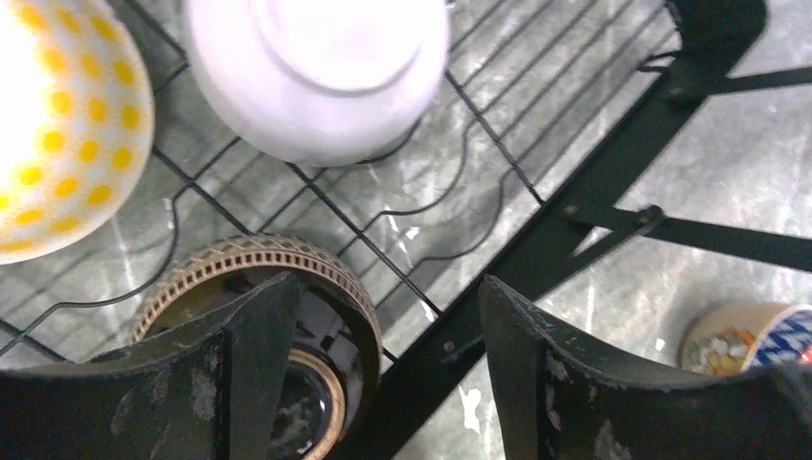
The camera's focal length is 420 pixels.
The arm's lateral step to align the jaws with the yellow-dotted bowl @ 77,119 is 10.2 cm left.
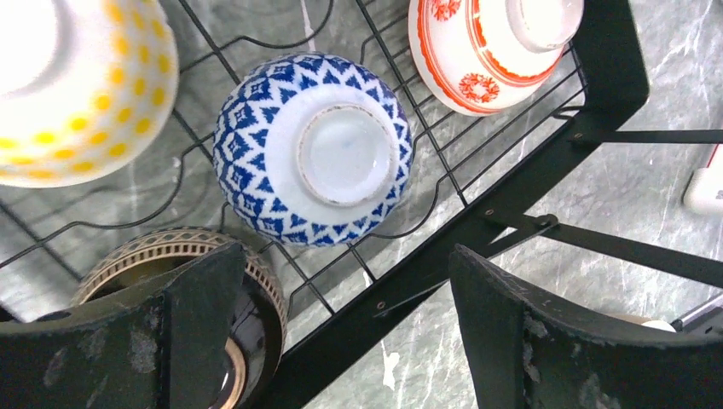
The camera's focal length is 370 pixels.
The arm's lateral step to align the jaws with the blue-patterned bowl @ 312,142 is 1.7 cm left.
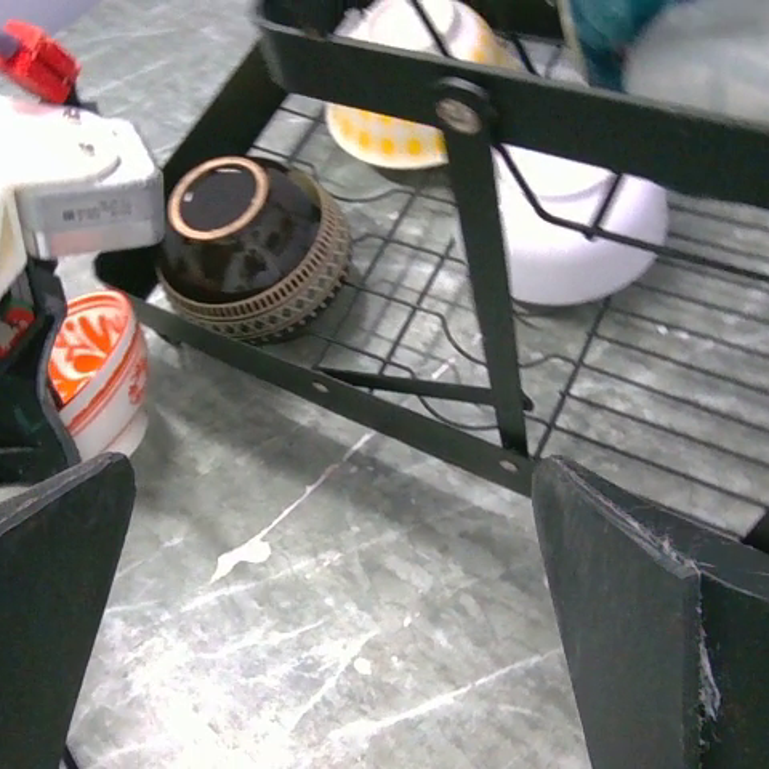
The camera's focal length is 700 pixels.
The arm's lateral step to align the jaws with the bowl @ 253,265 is 4.8 cm left.
